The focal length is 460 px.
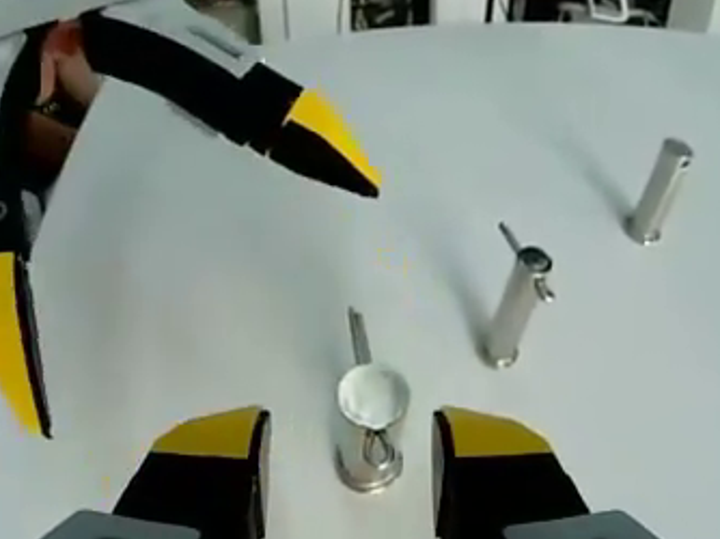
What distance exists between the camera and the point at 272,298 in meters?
0.221

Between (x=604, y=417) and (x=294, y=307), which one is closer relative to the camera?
(x=604, y=417)

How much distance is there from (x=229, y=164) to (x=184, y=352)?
148mm

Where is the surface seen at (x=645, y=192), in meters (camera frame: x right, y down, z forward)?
(0.169, -0.039, 0.230)

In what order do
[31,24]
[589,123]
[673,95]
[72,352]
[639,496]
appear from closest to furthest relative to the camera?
[31,24] < [639,496] < [72,352] < [589,123] < [673,95]

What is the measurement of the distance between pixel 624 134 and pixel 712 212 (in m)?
0.105

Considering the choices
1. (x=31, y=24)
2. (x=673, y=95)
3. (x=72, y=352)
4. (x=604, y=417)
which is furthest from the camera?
(x=673, y=95)

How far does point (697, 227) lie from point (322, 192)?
258 millimetres

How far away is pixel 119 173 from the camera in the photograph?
0.294 metres

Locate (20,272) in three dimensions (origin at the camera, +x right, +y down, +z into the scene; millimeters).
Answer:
(-84, 4, 91)

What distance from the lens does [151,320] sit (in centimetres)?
21.1

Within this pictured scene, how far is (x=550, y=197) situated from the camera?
0.893ft

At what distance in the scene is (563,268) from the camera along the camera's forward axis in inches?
9.12

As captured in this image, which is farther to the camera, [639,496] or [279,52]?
[279,52]

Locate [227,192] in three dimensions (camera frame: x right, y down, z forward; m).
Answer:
(-0.084, -0.047, 0.277)

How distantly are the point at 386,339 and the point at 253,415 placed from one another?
10.6 cm

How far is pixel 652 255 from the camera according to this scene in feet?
0.774

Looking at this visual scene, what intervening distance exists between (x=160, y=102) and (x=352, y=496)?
363mm

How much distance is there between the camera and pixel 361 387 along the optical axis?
12.0cm

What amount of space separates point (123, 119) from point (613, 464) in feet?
1.392

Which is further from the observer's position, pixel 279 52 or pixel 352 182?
pixel 279 52

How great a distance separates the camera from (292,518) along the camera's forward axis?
0.496ft

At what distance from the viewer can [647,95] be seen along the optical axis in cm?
38.1
